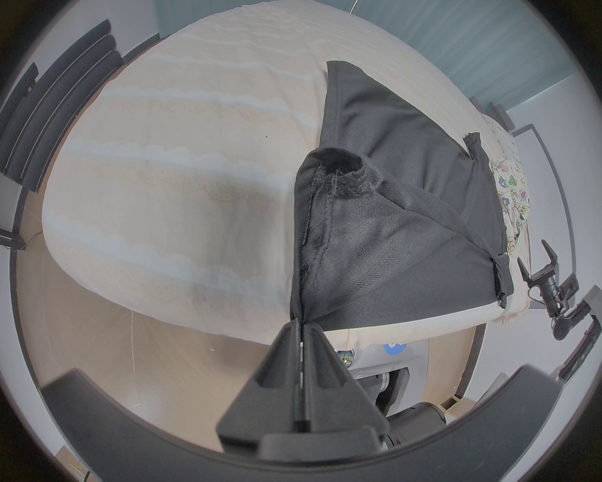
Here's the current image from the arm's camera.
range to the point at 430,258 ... 15 centimetres
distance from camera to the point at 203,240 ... 10 centimetres
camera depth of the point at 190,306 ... 9 centimetres
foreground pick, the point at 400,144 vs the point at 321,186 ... The point at 321,186
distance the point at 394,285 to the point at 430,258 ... 6 centimetres
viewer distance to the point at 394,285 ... 13 centimetres
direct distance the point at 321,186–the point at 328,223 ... 3 centimetres
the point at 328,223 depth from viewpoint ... 11 centimetres
